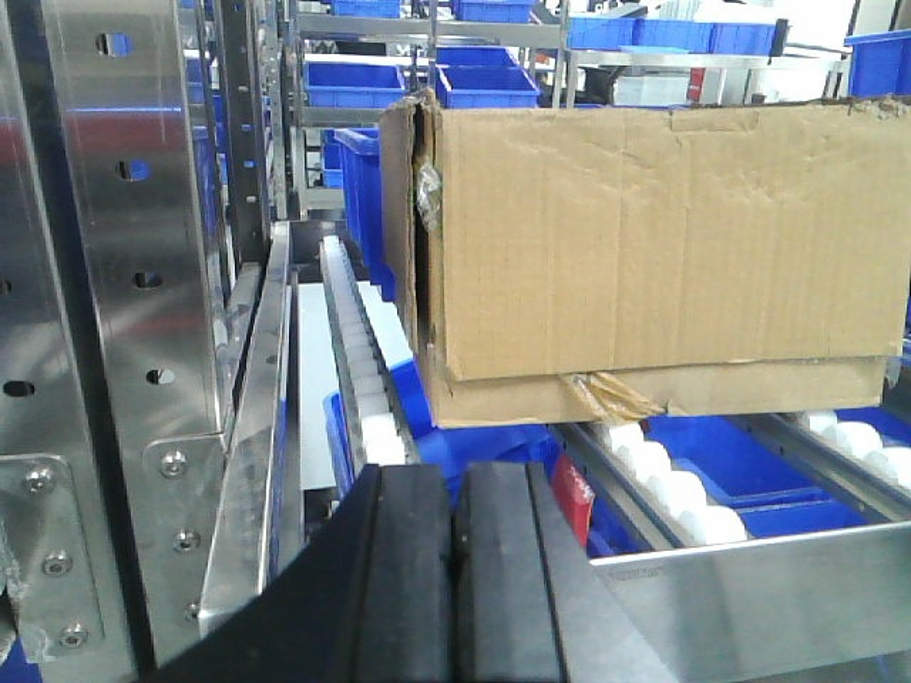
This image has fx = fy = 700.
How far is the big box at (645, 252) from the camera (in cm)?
42.2
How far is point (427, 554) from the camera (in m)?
0.09
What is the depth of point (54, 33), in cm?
26.2
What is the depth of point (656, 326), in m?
0.42
